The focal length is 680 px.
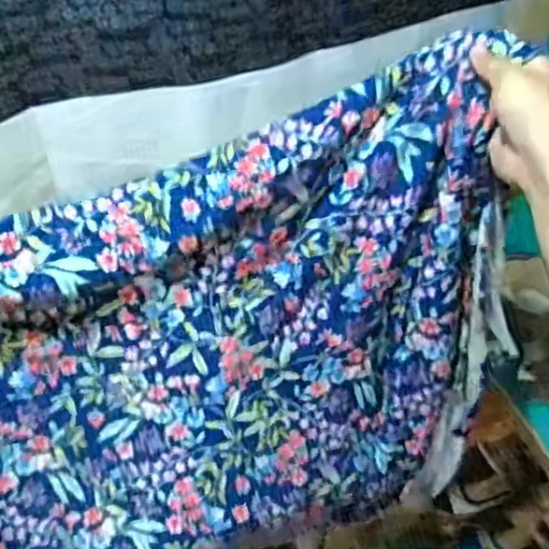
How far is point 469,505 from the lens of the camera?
1351 mm

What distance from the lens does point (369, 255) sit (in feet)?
1.948

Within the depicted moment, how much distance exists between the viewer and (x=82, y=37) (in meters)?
0.800

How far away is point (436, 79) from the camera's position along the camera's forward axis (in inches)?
21.02

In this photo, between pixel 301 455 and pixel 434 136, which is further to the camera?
pixel 301 455

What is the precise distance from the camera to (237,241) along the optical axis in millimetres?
564

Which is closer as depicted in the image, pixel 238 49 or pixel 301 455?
pixel 301 455

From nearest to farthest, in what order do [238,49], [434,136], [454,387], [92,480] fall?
[434,136], [92,480], [454,387], [238,49]

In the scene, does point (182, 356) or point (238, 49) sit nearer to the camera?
point (182, 356)

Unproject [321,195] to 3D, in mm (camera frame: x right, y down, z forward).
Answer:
(37, -63, 571)

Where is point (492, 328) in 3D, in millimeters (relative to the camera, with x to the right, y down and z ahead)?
(201, 53, 642)

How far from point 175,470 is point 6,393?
182 mm

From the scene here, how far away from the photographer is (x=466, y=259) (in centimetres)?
59.0

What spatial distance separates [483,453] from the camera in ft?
4.223

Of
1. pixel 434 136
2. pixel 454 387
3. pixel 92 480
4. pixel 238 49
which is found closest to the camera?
pixel 434 136

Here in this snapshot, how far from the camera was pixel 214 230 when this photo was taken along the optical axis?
21.52 inches

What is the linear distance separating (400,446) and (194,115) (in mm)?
510

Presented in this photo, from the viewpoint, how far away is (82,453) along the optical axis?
0.598 metres

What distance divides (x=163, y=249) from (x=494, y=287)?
0.294 metres

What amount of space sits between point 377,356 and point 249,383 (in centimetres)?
12.8

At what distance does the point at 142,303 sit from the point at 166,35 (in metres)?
0.403

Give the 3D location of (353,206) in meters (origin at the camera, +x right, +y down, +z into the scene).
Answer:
(0.064, -0.054, 0.573)

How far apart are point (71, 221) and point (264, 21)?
0.450 metres
